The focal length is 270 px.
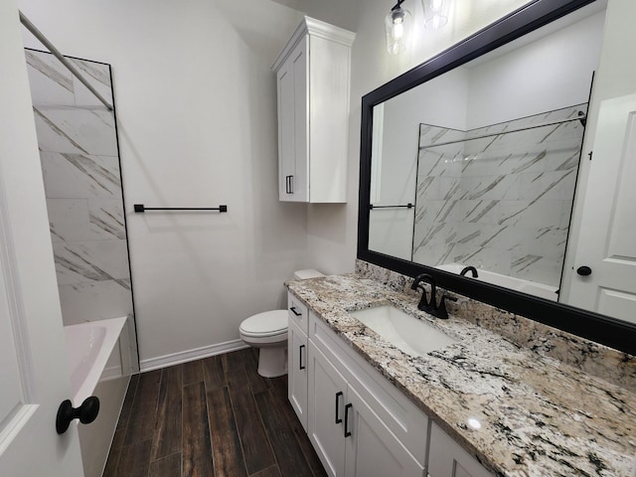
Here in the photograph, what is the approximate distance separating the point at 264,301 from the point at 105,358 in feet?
4.01

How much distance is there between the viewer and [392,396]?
0.81 meters

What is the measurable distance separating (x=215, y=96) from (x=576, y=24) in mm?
2081

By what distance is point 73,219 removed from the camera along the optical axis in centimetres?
180

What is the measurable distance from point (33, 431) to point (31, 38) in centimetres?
222

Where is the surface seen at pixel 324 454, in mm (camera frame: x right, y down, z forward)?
(30, 1005, 1257)

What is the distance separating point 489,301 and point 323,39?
1703mm

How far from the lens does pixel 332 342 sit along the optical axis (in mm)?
1159

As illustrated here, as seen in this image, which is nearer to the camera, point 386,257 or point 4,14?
point 4,14

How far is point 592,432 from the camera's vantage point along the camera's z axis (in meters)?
0.60

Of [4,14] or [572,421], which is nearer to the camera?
[4,14]

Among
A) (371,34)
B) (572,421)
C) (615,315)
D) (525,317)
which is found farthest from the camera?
(371,34)

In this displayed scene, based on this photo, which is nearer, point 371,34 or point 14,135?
point 14,135

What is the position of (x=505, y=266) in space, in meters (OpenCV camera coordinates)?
(0.77, 0.12, 1.12)

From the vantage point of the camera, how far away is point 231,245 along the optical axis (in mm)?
2309

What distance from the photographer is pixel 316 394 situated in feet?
4.33

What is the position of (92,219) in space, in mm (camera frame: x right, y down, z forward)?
(-1532, -132, 1840)

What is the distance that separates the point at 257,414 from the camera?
5.55ft

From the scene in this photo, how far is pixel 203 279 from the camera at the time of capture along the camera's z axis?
2238 mm

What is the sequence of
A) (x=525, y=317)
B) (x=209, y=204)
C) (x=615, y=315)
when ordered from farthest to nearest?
(x=209, y=204) → (x=525, y=317) → (x=615, y=315)

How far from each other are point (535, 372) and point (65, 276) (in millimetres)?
2563

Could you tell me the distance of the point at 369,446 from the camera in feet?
3.08

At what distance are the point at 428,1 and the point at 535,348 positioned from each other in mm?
1479
